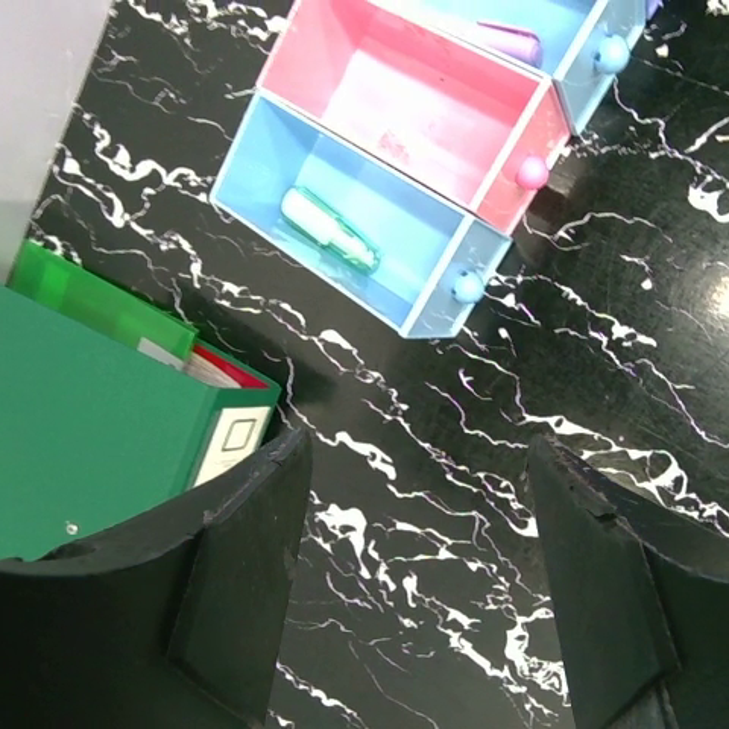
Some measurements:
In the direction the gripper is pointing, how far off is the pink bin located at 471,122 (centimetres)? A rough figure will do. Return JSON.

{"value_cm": 29}

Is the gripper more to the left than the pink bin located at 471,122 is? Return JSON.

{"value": true}

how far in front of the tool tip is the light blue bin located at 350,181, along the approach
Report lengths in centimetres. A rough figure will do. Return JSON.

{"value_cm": 29}

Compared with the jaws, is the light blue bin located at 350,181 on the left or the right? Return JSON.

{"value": "left"}

